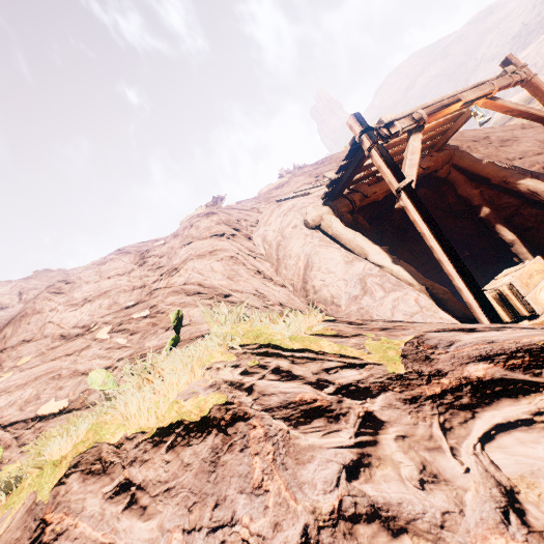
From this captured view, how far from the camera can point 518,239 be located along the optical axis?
9459 millimetres

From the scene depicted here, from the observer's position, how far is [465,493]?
886 mm

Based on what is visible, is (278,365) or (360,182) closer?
(278,365)

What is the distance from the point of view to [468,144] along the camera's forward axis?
455 inches

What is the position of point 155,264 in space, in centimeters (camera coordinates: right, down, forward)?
(-318, -19, 885)

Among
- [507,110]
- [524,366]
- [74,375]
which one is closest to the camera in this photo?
[524,366]

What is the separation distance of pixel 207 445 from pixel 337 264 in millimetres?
5838

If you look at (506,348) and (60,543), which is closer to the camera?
(60,543)

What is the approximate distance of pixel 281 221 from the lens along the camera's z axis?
8.27 meters

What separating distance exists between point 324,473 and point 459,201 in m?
11.2

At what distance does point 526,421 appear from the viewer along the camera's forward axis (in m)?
1.07

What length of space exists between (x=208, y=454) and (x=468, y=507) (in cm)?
81

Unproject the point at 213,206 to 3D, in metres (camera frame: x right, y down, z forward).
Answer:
(-2.30, -2.52, 12.92)

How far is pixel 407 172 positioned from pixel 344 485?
6080 millimetres

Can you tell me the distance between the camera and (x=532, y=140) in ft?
36.3

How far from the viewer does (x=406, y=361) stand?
1530 millimetres

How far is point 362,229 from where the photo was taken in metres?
8.49

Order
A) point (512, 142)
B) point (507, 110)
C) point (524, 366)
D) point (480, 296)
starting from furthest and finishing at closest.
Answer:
1. point (512, 142)
2. point (507, 110)
3. point (480, 296)
4. point (524, 366)

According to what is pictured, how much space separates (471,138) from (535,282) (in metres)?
8.75

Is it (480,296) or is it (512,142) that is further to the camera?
(512,142)

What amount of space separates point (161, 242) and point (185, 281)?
3.27m

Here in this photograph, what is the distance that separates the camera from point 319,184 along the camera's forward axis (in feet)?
30.0

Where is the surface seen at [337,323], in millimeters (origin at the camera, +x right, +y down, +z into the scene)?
(486, 397, 2536)
